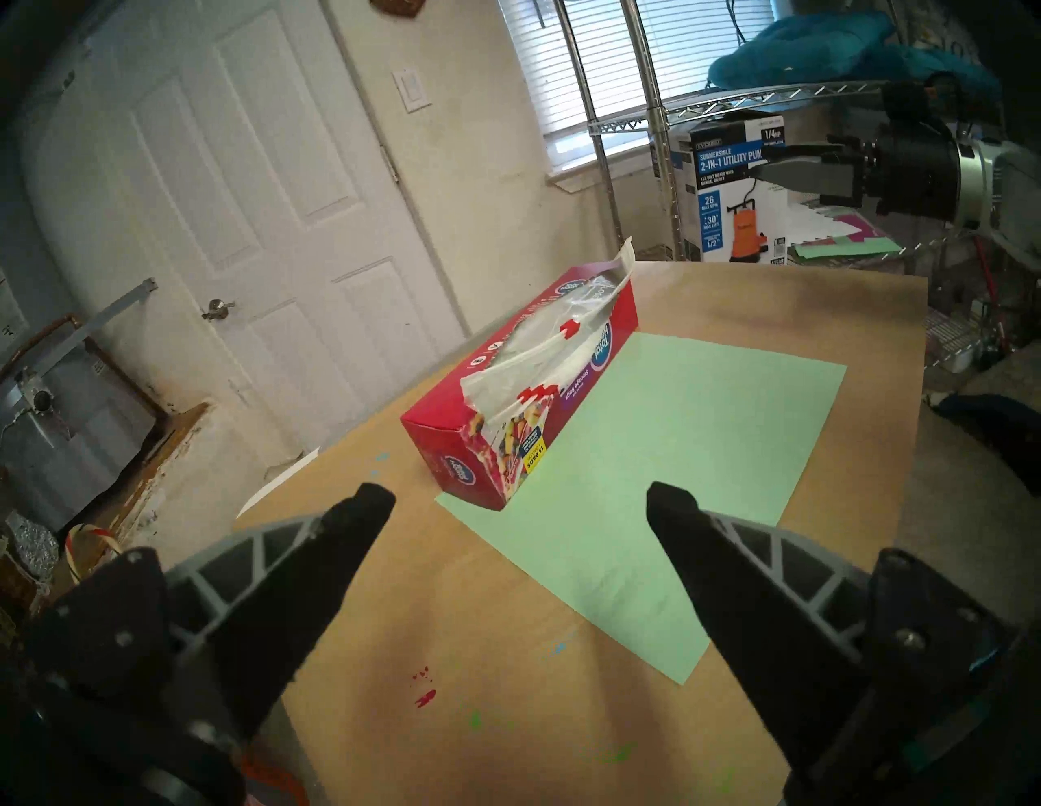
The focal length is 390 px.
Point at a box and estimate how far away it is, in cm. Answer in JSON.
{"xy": [482, 429], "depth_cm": 25.9}
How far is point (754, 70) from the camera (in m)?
0.772
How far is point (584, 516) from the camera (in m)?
0.258
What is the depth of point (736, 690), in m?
0.152
